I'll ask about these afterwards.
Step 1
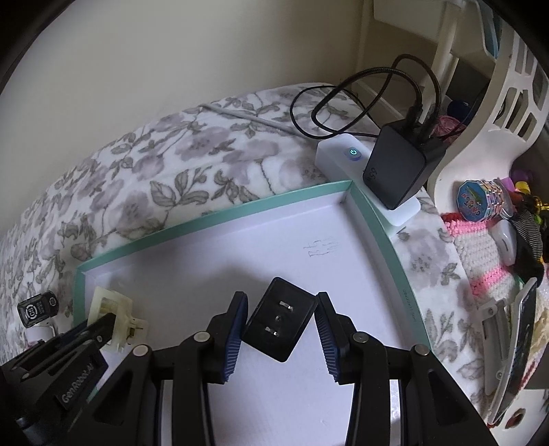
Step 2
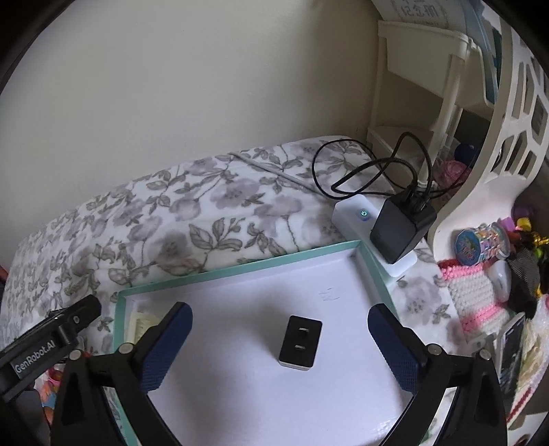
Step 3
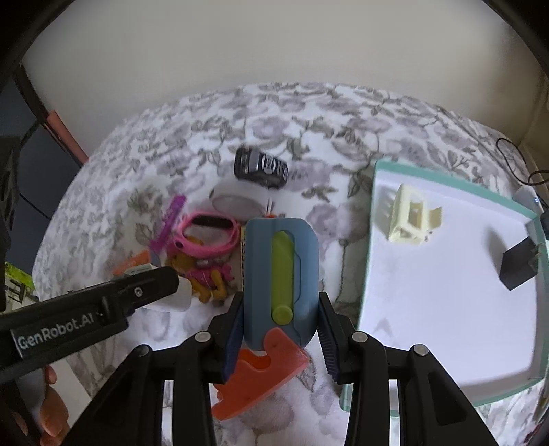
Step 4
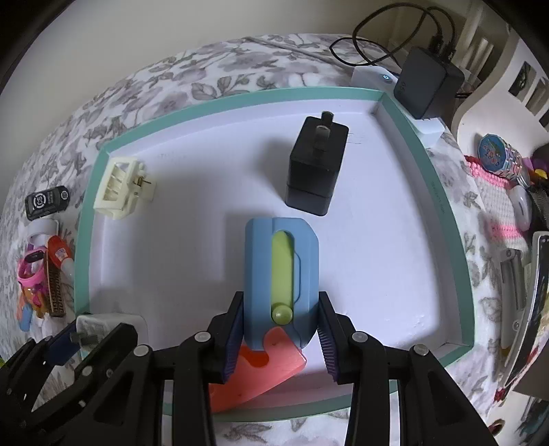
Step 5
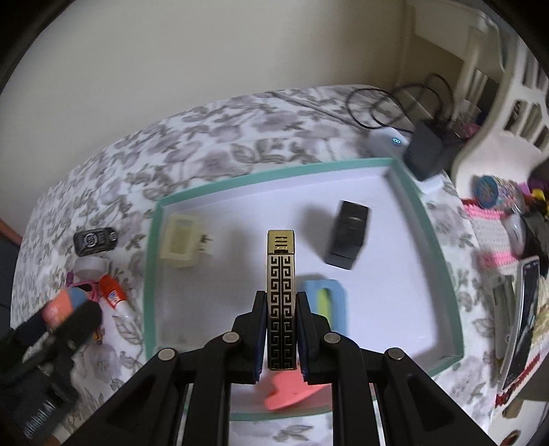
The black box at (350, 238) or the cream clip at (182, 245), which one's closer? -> black box
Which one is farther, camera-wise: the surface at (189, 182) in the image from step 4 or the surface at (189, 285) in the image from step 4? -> surface at (189, 182) in the image from step 4
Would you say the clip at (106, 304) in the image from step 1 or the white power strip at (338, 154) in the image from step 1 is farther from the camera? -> white power strip
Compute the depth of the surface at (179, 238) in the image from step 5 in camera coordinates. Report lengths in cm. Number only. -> 19.9
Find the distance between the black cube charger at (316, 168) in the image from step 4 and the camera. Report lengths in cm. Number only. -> 10.0
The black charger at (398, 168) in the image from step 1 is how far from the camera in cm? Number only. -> 12.7
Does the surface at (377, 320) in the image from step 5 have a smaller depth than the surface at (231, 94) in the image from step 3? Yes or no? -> Yes
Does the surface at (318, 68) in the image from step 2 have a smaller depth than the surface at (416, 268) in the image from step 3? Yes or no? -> No
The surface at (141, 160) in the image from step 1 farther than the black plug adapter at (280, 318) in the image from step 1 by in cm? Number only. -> 14.4
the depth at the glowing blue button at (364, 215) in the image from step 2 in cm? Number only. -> 23.6
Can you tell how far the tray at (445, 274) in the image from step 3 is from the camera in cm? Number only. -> 15.7
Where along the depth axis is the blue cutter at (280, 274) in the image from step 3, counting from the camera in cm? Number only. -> 10.5
